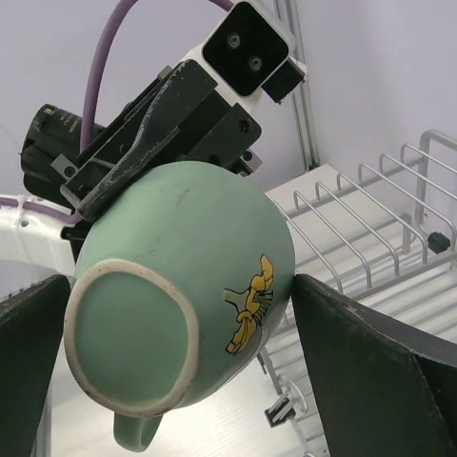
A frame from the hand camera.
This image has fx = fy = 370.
Which direction, left or right in the image, do you nudge the yellow motif to move it farther from the mint mug?
right
If the mint mug and the yellow motif were swept leftward together in the camera's view, which of the yellow motif or the mint mug would be at the back, liable to be bumped from behind?
the yellow motif
